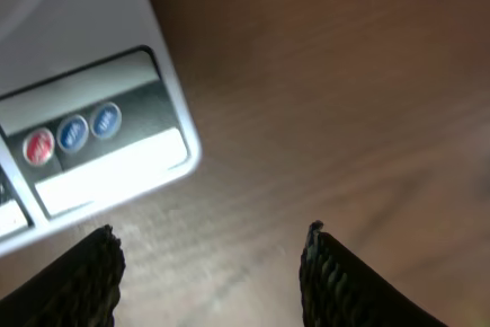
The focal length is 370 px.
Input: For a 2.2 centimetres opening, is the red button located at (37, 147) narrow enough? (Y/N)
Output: Y
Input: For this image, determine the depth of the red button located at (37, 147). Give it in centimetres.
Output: 14.8 centimetres
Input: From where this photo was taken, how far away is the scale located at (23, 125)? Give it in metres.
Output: 0.144 metres
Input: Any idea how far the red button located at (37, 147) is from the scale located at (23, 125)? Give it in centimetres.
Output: 1.0 centimetres
